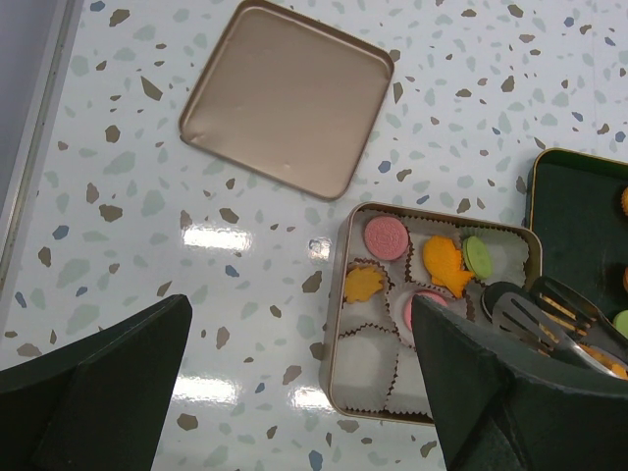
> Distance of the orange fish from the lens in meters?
0.369 metres.
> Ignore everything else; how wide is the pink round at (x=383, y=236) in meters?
0.042 metres.
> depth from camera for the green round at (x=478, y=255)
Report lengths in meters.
0.374 metres.
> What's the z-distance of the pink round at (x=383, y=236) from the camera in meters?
0.369 metres.
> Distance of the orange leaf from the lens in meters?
0.362 metres.
